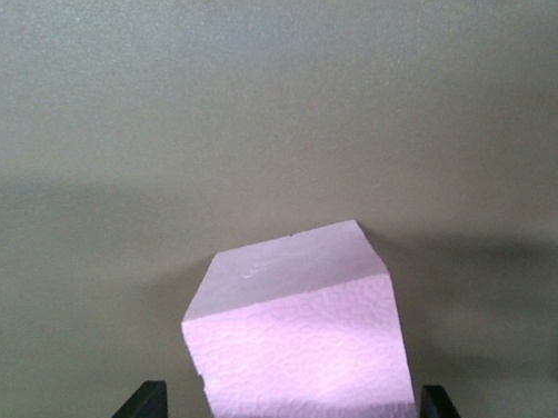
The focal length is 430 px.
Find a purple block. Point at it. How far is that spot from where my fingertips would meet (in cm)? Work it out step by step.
Where the fingertips would meet: at (294, 406), depth ≈ 16.4 cm
Purple block: at (291, 322), depth ≈ 11.7 cm
Ahead = object depth - fingertip depth = 11.7 - 16.4 = -4.7 cm
Right of the fingertips ≈ 0.2 cm
Down from the fingertips ≈ -4.1 cm
Distance = sqrt(ahead^2 + right^2 + down^2) = sqrt((-4.7)^2 + 0.2^2 + (-4.1)^2) = 6.2 cm
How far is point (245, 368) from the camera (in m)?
0.119
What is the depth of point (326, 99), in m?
0.163
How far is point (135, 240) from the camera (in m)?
0.171
